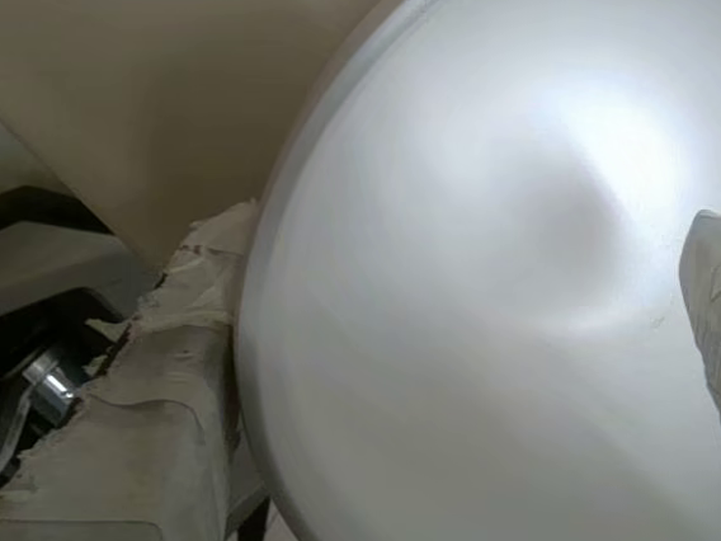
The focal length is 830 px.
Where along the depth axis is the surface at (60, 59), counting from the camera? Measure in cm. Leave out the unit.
14.8
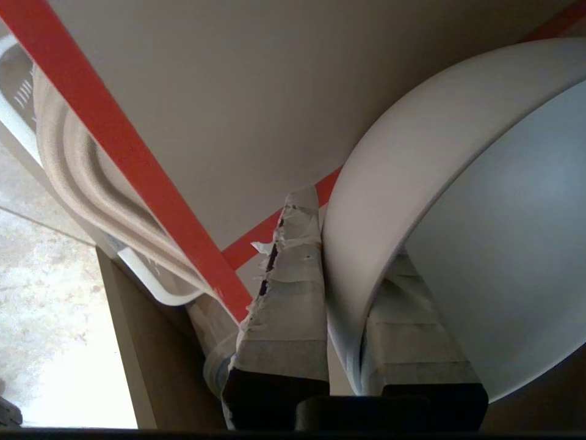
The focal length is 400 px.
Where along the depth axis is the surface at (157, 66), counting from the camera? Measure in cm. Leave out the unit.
9.8
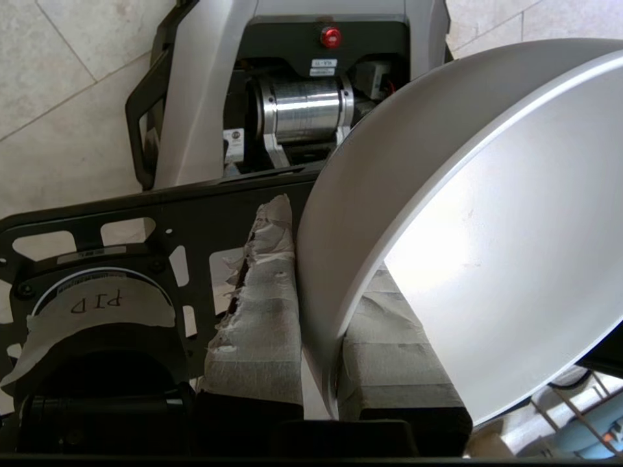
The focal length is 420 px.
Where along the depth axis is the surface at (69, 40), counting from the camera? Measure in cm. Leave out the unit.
68.2
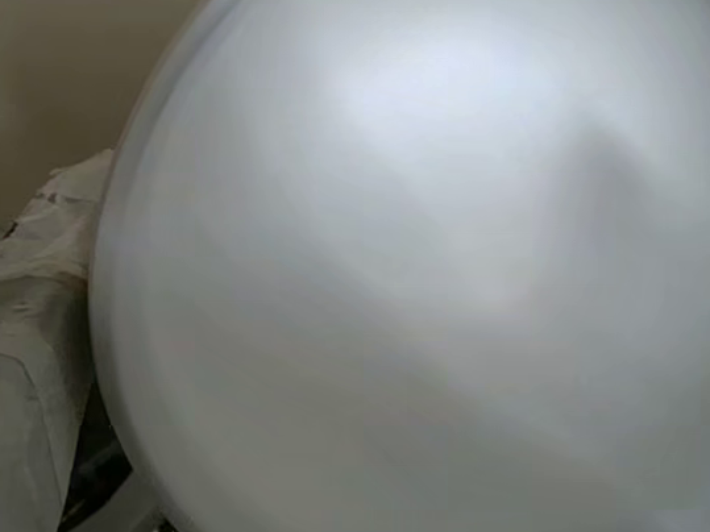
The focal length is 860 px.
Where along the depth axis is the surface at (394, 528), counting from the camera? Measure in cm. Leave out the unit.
14.2
